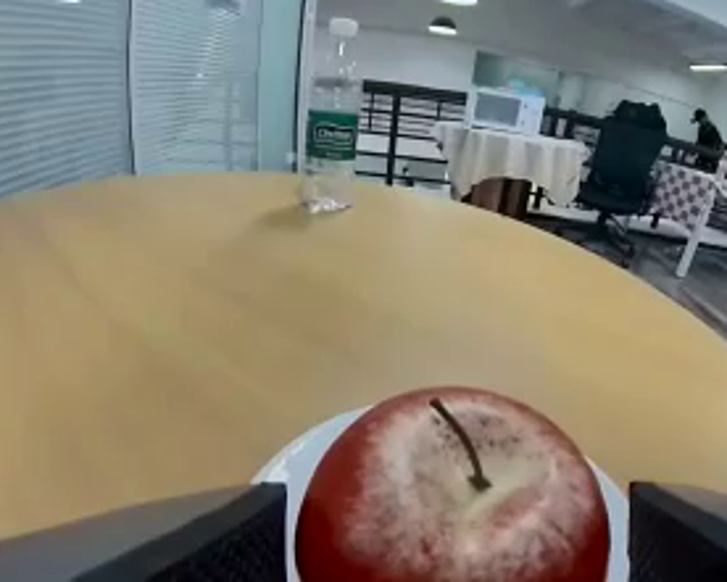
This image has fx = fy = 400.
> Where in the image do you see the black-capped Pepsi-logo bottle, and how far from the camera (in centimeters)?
I can't tell, because I don't see any black-capped Pepsi-logo bottle.
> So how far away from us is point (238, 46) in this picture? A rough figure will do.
About 168 centimetres.
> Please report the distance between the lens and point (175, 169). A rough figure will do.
140 centimetres or so.
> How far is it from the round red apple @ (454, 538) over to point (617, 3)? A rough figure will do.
~554 centimetres
